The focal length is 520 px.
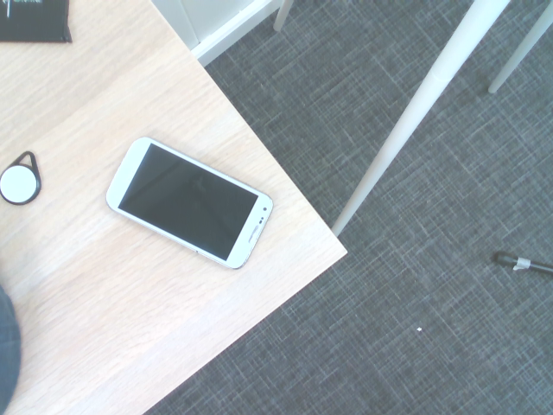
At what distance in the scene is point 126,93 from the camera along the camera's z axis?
1.373ft

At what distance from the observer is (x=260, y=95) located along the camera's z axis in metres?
1.130

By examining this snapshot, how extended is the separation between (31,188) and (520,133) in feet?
3.294

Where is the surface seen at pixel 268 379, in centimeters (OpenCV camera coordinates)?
(-1.9, 36.5, 108.9)

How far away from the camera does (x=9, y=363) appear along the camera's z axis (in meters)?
0.395

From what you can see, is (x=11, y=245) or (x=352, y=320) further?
(x=352, y=320)

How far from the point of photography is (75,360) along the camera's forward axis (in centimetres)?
41.0

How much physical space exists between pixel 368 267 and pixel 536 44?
1.940 ft

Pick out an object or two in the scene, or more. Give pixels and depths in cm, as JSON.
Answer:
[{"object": "round white tag", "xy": [17, 181], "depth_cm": 41.4}, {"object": "cap", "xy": [5, 347], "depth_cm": 39.1}, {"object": "white phone", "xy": [191, 201], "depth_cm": 40.6}]

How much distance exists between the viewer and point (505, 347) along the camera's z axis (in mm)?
1090

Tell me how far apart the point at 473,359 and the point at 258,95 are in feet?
2.335

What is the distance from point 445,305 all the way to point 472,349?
0.104 meters

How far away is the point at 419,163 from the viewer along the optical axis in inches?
43.75

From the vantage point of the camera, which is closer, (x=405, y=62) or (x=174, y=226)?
(x=174, y=226)

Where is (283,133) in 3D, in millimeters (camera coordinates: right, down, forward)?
(13, -148, 1125)

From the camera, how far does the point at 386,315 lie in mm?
1095

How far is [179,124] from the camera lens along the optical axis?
1.370 ft
